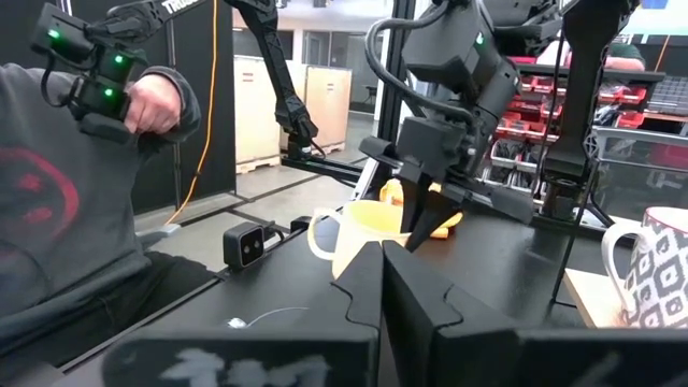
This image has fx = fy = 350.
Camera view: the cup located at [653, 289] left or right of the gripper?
Right, judging by the image.
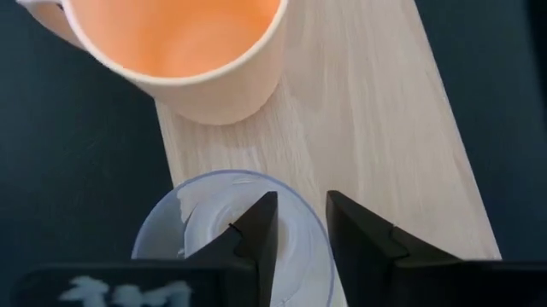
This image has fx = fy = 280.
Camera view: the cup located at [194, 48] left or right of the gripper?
Left, judging by the image.
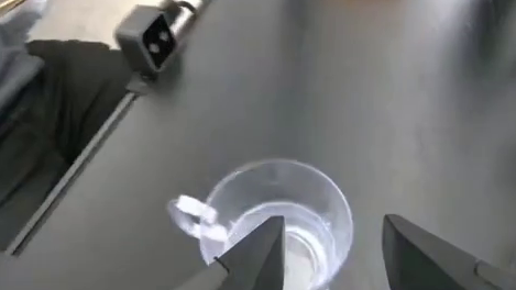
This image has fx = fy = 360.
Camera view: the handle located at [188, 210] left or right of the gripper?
Left, judging by the image.
